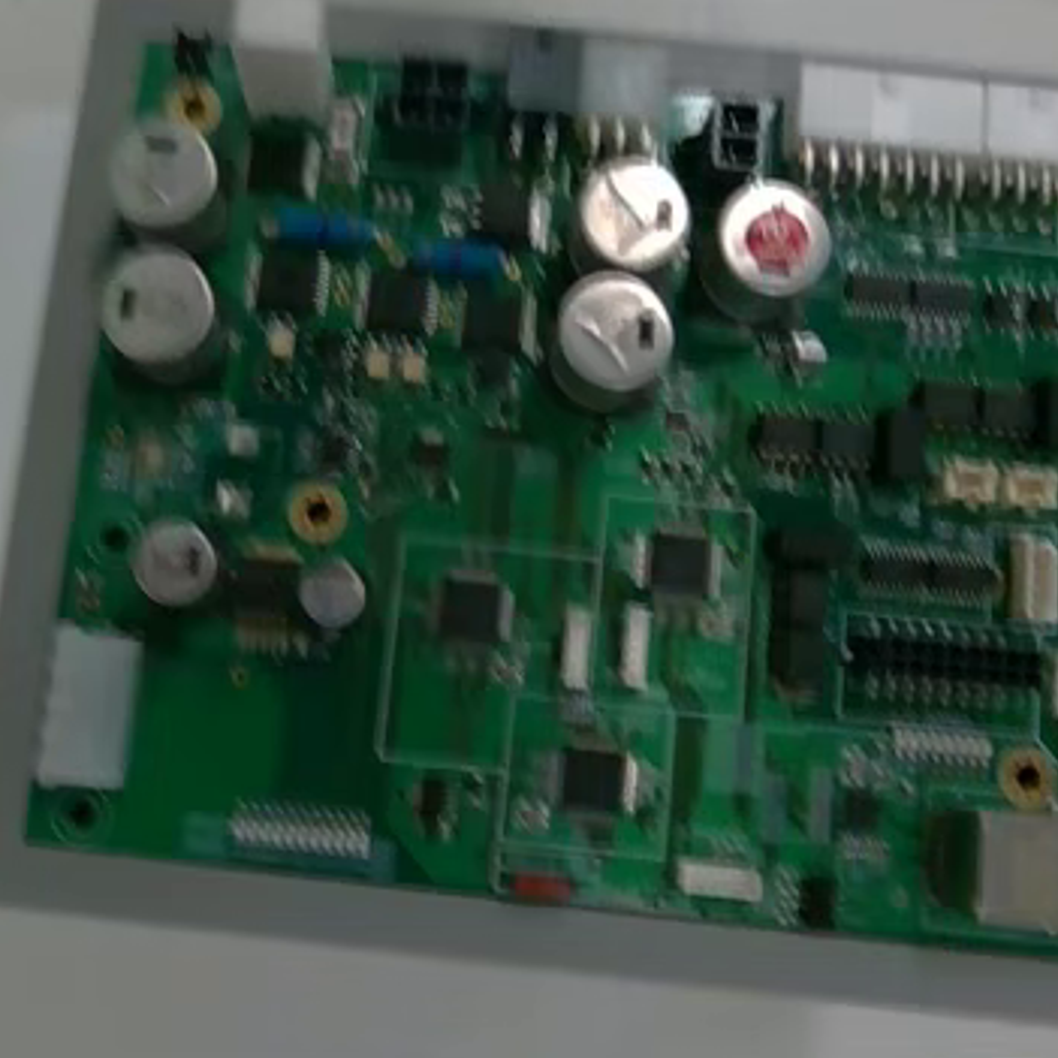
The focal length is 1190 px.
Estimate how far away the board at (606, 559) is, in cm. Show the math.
Real span ≈ 13.1 cm
Opposite edges: (571, 901), (652, 113)
Span in pixels = √((652 - 571)² + (901 - 113)²) = 792 px
Distance = focal length × real span / span in pixels = 1190 × 13.1 / 792 = 19.7 cm
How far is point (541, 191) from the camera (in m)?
0.201
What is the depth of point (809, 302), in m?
0.200
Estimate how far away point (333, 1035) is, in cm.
32.2
